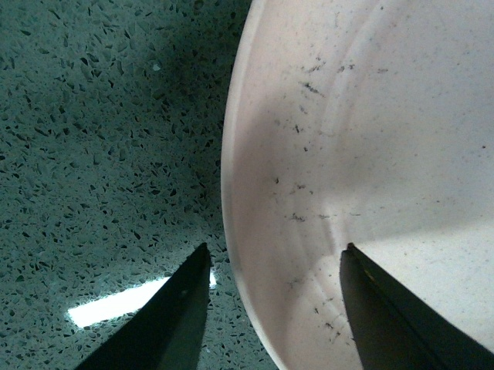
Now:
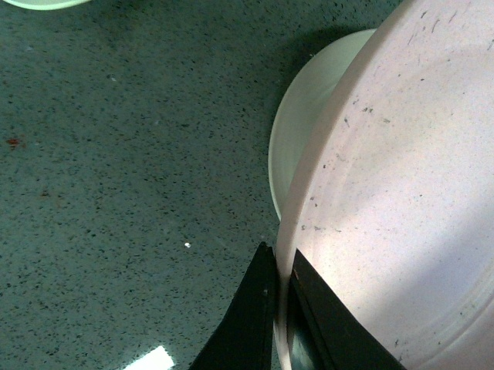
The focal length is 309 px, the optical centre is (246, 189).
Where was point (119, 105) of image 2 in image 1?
out of view
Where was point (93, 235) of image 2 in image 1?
out of view
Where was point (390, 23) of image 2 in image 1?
moved
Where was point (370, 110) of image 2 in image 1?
moved
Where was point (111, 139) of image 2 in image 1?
out of view
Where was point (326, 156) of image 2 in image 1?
moved
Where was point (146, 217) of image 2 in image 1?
out of view
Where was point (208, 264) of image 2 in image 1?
out of view
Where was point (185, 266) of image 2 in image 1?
out of view
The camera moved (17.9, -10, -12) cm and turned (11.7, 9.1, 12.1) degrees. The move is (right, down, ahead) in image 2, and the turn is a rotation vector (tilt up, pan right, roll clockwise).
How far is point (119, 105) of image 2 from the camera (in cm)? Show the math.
Match in image 1: out of view, so can't triangulate
Depth by eye ~ 23.5 cm
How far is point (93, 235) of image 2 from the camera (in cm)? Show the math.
Match in image 1: out of view, so can't triangulate
Depth by eye ~ 23.4 cm
